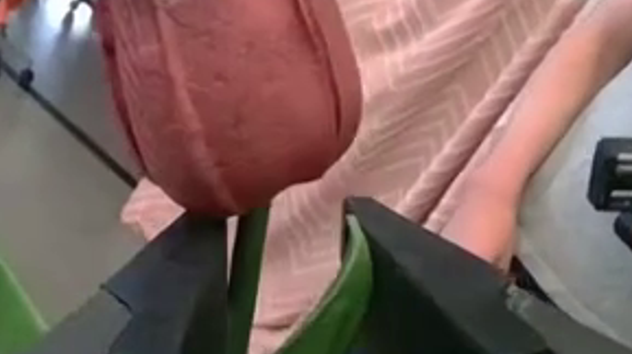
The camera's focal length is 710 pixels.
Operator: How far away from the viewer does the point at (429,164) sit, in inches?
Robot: 77.7
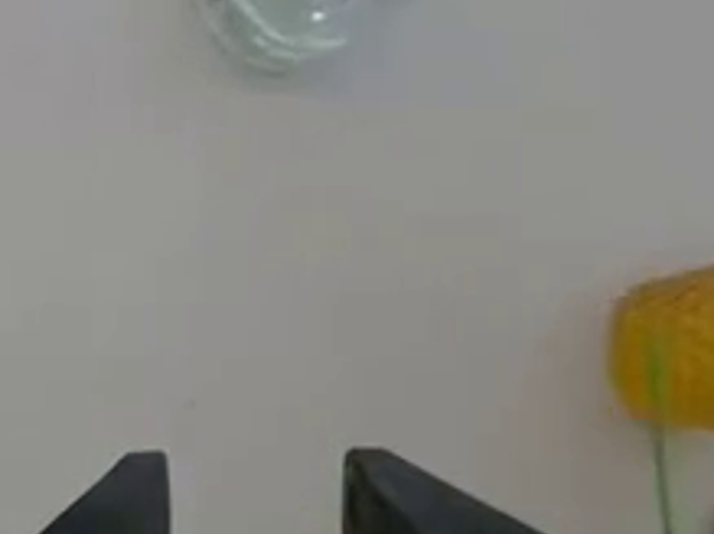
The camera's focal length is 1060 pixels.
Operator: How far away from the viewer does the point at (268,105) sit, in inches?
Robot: 14.6
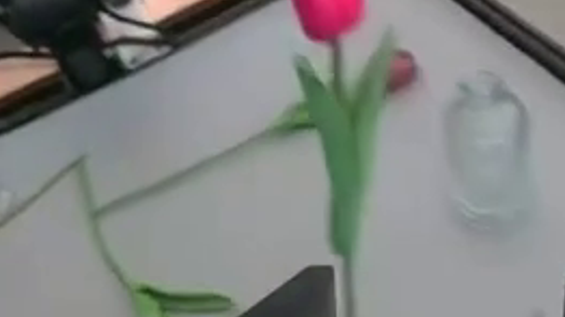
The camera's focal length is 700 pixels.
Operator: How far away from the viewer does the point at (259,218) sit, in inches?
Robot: 23.3
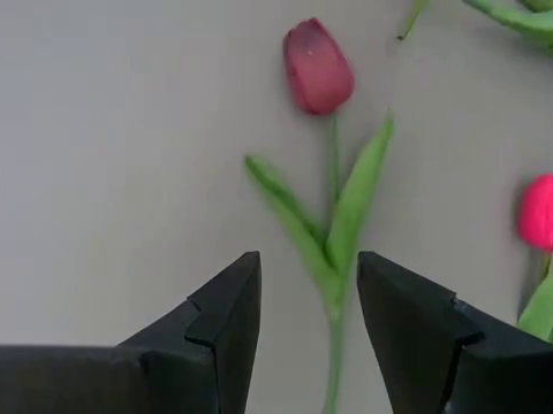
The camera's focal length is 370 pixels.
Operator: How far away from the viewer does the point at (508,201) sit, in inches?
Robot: 9.3
